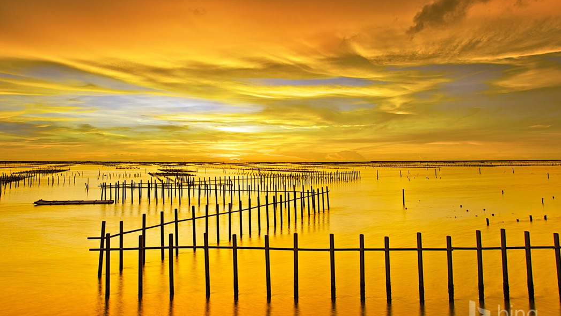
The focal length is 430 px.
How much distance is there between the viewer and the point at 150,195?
42.9 m

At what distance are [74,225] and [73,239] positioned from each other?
4826 millimetres

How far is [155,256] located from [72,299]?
508 cm

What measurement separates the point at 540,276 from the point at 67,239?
20740 millimetres

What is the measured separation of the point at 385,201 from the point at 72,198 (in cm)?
3155

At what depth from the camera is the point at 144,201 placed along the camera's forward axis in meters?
39.4

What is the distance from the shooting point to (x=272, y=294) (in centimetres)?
1284

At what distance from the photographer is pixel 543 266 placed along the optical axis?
50.3ft

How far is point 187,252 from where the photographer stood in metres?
18.3

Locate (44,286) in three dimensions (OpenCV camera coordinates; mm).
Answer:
(-7768, 4239, 13811)

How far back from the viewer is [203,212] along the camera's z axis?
31652mm

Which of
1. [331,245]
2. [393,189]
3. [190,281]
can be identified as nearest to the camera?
[331,245]

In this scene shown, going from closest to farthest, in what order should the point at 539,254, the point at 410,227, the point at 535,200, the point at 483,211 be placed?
the point at 539,254
the point at 410,227
the point at 483,211
the point at 535,200

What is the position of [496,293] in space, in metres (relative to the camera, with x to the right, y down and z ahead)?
(6.23, 3.91, 12.69)

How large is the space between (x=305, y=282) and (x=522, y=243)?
36.8ft

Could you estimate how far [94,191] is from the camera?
5200 cm

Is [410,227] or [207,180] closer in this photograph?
[410,227]

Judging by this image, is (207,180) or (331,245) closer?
(331,245)

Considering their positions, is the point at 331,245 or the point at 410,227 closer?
the point at 331,245

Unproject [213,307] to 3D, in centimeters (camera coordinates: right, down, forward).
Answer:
(-186, 412, 1177)

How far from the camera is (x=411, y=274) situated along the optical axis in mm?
14584

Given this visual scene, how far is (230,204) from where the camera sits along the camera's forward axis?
21799 mm

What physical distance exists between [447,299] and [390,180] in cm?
5939
